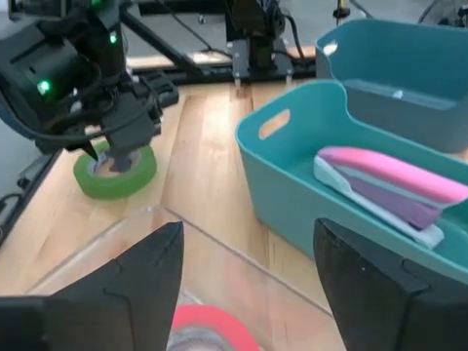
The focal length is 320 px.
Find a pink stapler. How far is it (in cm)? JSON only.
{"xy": [403, 193], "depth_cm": 33.7}
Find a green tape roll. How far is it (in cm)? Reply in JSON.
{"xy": [101, 188], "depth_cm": 43.6}
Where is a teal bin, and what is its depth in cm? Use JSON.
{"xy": [431, 77], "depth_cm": 54.7}
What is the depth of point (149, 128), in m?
0.342
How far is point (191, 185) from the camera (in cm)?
45.4
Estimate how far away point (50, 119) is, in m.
0.283
